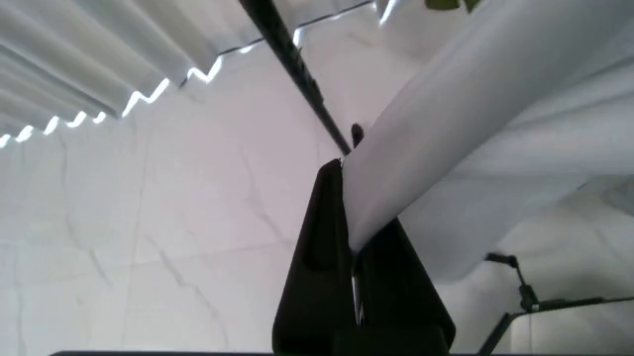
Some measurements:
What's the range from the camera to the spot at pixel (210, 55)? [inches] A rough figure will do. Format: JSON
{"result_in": 56}

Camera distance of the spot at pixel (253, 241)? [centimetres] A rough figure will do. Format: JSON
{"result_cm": 111}

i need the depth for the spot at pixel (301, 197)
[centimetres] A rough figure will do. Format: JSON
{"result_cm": 111}

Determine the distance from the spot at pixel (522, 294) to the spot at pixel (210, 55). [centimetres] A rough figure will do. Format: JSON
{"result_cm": 142}

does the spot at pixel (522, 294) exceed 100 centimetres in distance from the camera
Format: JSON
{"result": false}

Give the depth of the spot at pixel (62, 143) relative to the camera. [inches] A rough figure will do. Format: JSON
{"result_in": 64}

